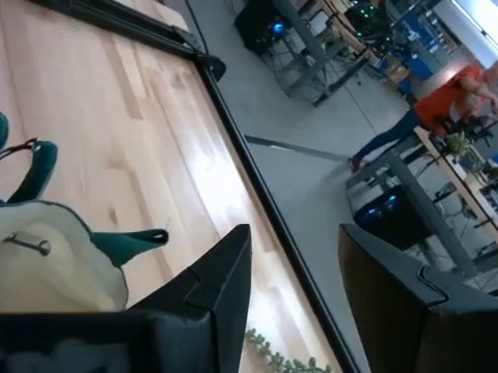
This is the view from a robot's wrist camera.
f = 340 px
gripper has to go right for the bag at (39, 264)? No
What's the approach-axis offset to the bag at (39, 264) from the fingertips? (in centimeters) 9.1 centimeters more.
